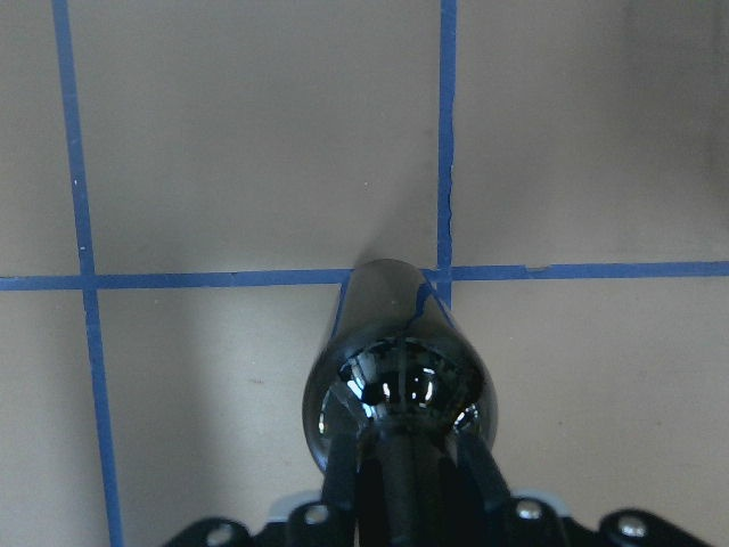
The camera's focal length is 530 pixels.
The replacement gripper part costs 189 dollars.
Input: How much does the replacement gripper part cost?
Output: It costs 189 dollars.
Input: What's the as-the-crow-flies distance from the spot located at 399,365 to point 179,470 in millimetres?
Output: 275 millimetres
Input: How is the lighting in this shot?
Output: Rather dim, with soft shadows.
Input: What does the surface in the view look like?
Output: It is a plain, greyish-beige flat surface marked with a grid of blue lines.
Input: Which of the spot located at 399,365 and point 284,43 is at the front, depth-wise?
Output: The spot located at 399,365
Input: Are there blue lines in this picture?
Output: Yes, blue lines cross the surface.
